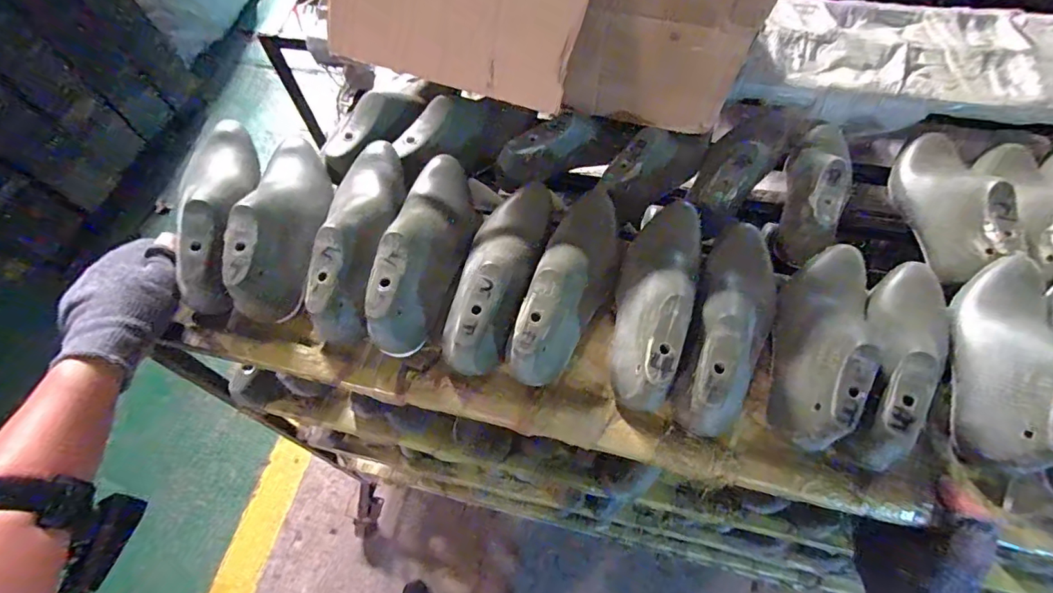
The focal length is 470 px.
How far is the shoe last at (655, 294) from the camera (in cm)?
44.7
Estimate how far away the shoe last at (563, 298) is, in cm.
46.9
